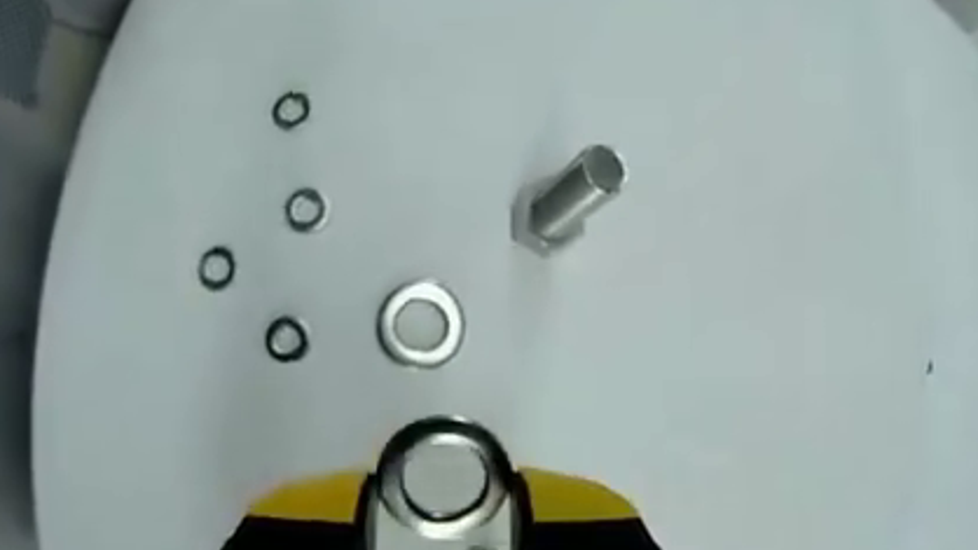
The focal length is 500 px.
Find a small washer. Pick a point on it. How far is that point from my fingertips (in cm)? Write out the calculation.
Where the fingertips would meet: pixel (436, 483), depth: about 12.5 cm
Small washer: pixel (434, 293), depth: about 20.5 cm
Forward = object depth - fingertip depth = 20.5 - 12.5 = 8.0 cm
Right of the fingertips: about 0.1 cm
Down from the fingertips: about -4.6 cm
Distance = sqrt(forward^2 + right^2 + down^2) = sqrt(8.0^2 + 0.1^2 + (-4.6)^2) = 9.2 cm
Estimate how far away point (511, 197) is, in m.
0.216
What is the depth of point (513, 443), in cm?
19.7
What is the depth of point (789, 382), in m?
0.211
